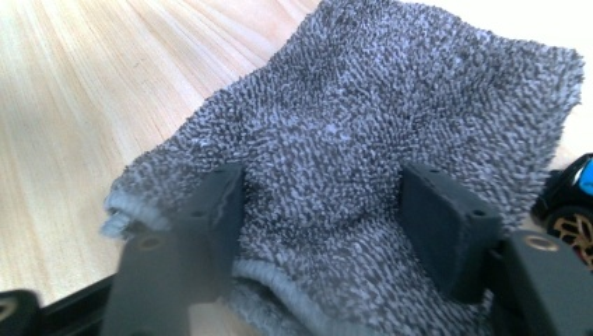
Input: How far is the car at (x=569, y=192) from where the picture was taken?
A) 4.8 cm
B) 9.6 cm
C) 39.4 cm
D) 19.5 cm
Output: B) 9.6 cm
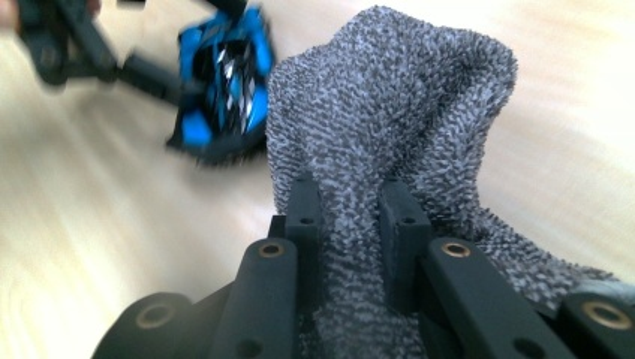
Input: How far is the toy car at (x=225, y=83) from where the picture was taken?
A) 11.9 cm
B) 31.3 cm
C) 19.3 cm
D) 7.3 cm
Output: C) 19.3 cm
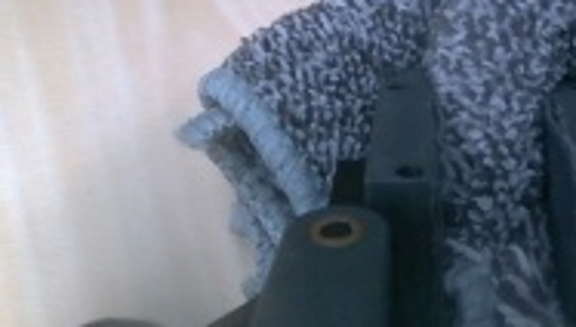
Input: How far is point (x=238, y=103) from where the picture was taken?
A) 21.3 cm
B) 10.3 cm
C) 5.0 cm
Output: B) 10.3 cm
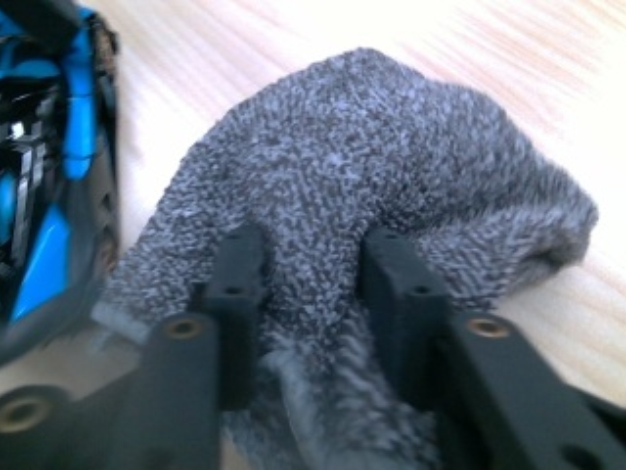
Input: How far is the grey fabric at (x=366, y=196) from where the picture was taken?
A) 12.8 cm
B) 6.3 cm
C) 8.9 cm
D) 4.4 cm
Output: C) 8.9 cm
